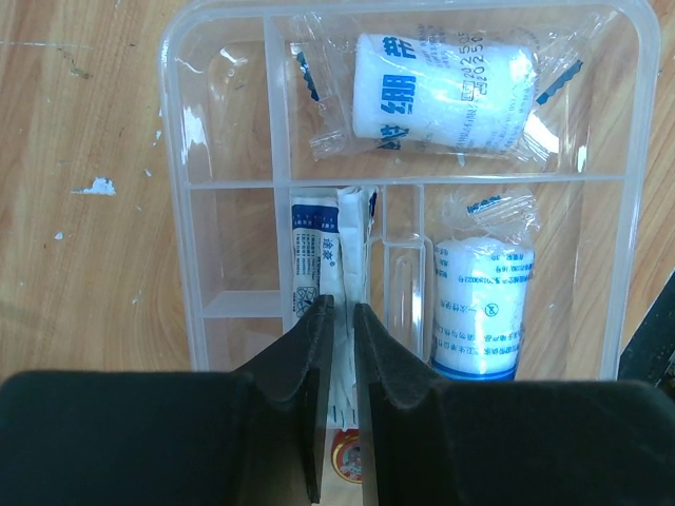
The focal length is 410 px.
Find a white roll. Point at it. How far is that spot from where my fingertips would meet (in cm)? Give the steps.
Where the fingertips would meet: pixel (341, 308), depth: about 14.9 cm
White roll: pixel (460, 95), depth: about 11.9 cm
Ahead = object depth - fingertip depth = 11.9 - 14.9 = -3.0 cm
Right of the fingertips: about 3.5 cm
Down from the fingertips: about -6.5 cm
Straight-line distance = sqrt(ahead^2 + right^2 + down^2) = sqrt((-3.0)^2 + 3.5^2 + (-6.5)^2) = 8.0 cm
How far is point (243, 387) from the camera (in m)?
0.038
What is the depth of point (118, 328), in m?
0.177
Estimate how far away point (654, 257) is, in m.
0.164
